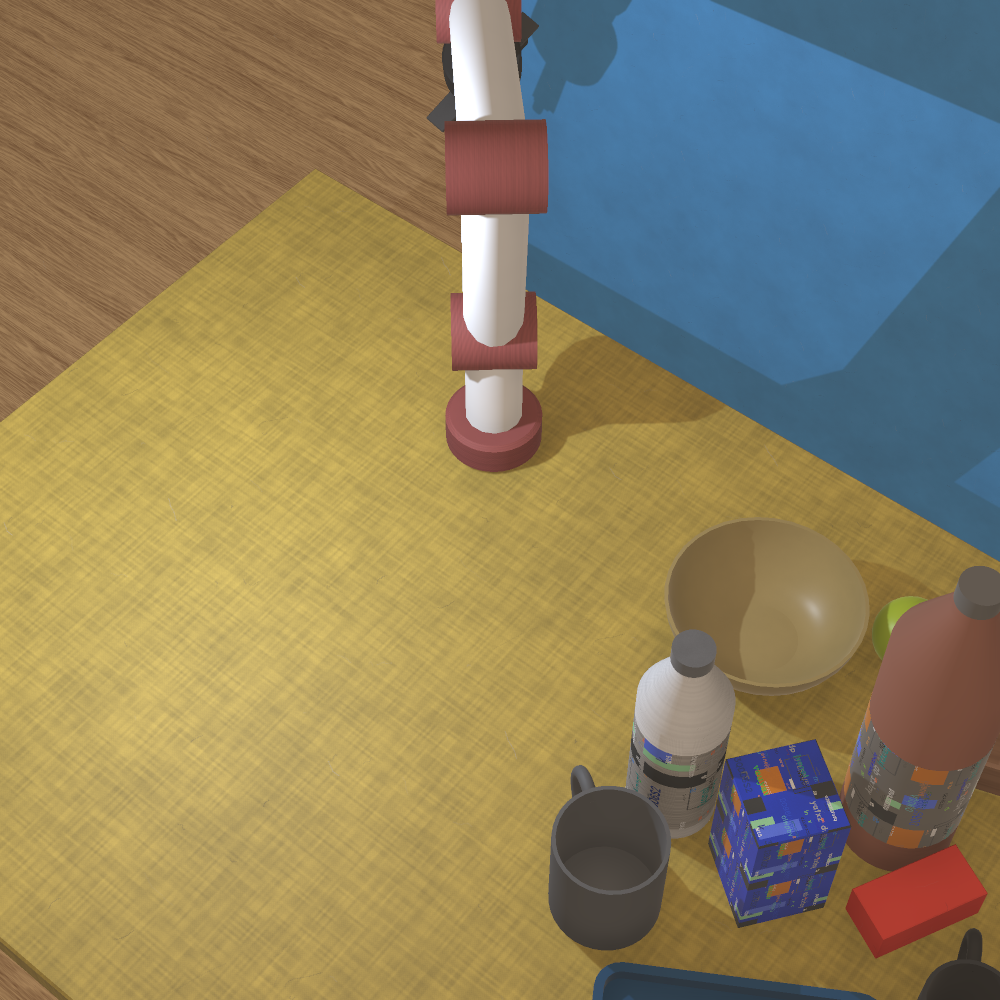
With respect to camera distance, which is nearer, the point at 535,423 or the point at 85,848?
the point at 85,848

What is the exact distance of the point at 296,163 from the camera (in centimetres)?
269.1

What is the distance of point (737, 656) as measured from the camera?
1.449 metres

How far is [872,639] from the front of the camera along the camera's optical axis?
1434mm

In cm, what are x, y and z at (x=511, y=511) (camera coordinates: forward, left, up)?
(154.1, -1.0, -1.0)

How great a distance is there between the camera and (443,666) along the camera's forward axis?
57.00 inches

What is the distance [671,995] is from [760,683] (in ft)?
0.792

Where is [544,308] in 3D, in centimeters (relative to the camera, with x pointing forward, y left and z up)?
(168.2, -4.1, 17.7)

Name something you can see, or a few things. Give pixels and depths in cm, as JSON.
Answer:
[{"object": "bottle", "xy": [682, 733], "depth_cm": 123.8}]

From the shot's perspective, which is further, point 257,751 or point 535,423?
point 535,423

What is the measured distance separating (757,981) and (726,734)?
0.580ft

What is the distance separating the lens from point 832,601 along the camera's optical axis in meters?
1.457

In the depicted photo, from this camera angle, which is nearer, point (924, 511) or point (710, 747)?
point (710, 747)

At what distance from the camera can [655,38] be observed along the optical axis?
1.721 m

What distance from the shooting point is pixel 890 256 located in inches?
67.25

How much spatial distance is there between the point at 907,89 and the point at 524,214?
0.464 metres

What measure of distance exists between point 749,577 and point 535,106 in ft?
2.144

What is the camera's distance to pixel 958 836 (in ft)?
4.458
